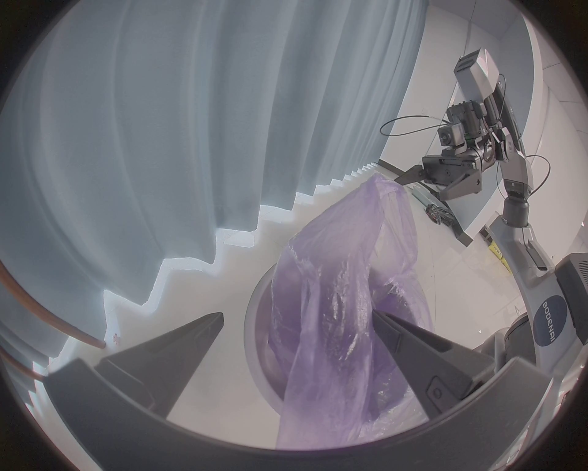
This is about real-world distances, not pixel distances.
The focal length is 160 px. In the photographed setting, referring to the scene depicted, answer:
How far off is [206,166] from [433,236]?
1.295 m

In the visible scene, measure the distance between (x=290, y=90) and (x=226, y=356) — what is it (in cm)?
69.3

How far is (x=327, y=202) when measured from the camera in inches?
32.35

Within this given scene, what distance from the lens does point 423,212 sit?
1.144 m

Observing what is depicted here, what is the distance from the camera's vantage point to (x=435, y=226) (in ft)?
3.308

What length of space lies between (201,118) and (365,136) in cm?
115.3

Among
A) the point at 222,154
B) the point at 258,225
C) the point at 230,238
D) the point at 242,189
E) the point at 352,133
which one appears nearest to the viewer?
the point at 222,154

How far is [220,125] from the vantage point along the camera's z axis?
279 millimetres

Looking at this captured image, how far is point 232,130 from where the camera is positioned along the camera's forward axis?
291 mm

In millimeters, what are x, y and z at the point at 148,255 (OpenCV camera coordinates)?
(-346, 46, 293)

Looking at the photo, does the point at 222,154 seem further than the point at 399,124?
No

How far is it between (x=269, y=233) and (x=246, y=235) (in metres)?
0.094

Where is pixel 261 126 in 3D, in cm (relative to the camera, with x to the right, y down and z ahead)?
(-7.1, -23.6, 29.5)

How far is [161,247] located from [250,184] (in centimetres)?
27.5

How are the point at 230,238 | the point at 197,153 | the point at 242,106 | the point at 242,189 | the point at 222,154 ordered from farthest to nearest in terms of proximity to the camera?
the point at 230,238 > the point at 242,189 > the point at 222,154 > the point at 242,106 > the point at 197,153

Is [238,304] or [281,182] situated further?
[281,182]

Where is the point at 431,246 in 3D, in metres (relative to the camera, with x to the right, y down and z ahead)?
(0.842, 0.061, 0.776)

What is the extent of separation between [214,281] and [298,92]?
0.583 m

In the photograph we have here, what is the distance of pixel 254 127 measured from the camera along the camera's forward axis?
0.295 metres

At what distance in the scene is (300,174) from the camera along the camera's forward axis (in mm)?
538

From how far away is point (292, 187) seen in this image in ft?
1.853

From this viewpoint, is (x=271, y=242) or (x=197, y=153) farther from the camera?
(x=271, y=242)

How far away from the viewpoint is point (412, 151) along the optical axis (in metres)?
1.579
